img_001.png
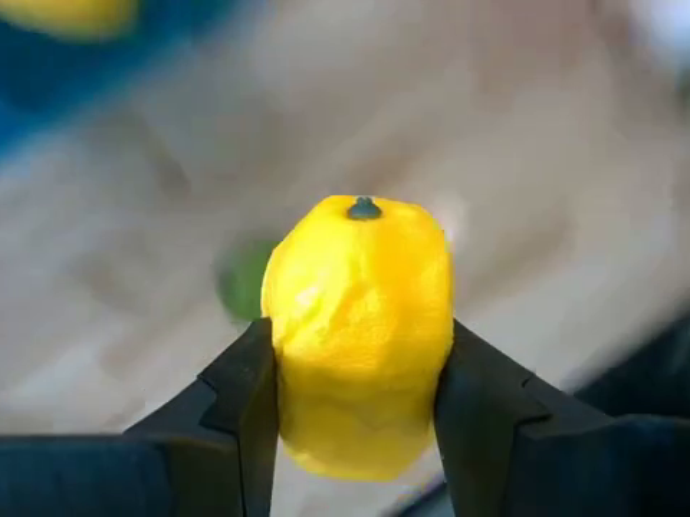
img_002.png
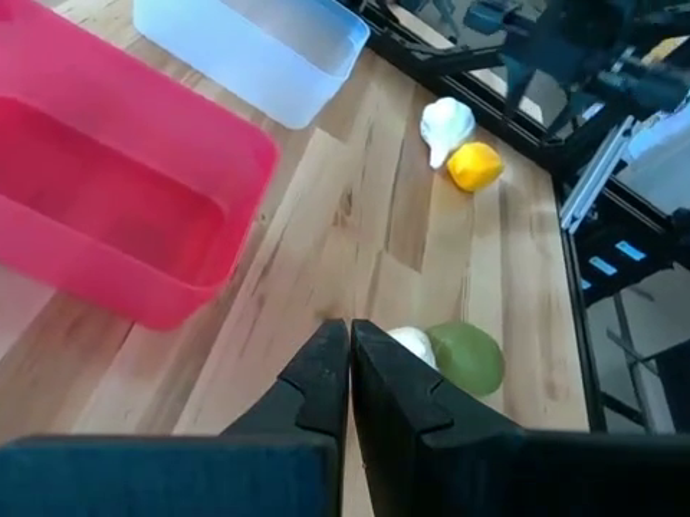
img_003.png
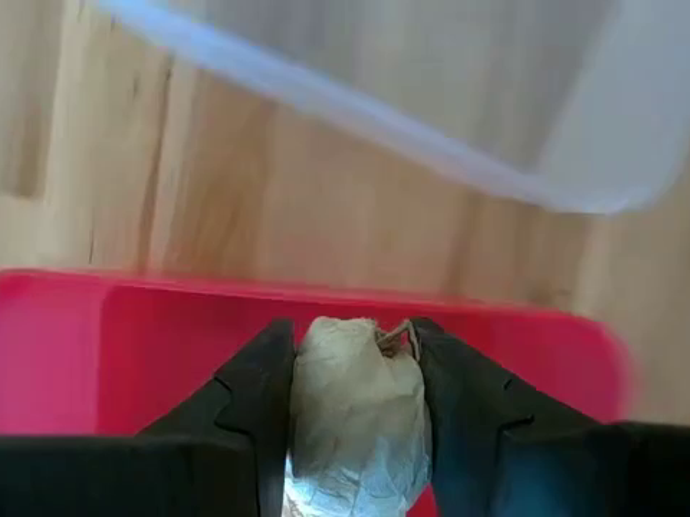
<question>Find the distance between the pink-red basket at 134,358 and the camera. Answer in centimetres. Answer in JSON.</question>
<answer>{"answer_cm": 18.7}</answer>
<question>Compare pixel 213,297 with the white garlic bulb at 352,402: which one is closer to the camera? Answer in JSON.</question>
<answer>{"answer": "white garlic bulb at 352,402"}</answer>
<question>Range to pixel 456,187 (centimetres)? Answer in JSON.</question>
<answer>{"answer_cm": 18.8}</answer>
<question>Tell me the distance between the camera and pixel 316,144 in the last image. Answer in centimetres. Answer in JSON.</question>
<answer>{"answer_cm": 18.5}</answer>
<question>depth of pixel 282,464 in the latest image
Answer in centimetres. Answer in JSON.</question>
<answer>{"answer_cm": 7.7}</answer>
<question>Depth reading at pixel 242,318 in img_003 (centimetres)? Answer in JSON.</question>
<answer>{"answer_cm": 19.0}</answer>
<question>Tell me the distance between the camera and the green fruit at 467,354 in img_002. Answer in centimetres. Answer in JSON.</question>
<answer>{"answer_cm": 31.5}</answer>
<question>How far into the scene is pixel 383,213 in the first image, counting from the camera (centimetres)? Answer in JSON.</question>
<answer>{"answer_cm": 8.9}</answer>
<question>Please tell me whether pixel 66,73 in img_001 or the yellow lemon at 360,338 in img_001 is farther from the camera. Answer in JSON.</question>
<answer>{"answer": "pixel 66,73 in img_001"}</answer>
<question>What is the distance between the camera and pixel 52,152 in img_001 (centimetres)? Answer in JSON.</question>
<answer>{"answer_cm": 20.0}</answer>
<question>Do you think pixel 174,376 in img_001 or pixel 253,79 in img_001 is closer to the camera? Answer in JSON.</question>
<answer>{"answer": "pixel 253,79 in img_001"}</answer>
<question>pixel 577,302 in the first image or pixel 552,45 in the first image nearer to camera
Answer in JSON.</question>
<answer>{"answer": "pixel 552,45 in the first image"}</answer>
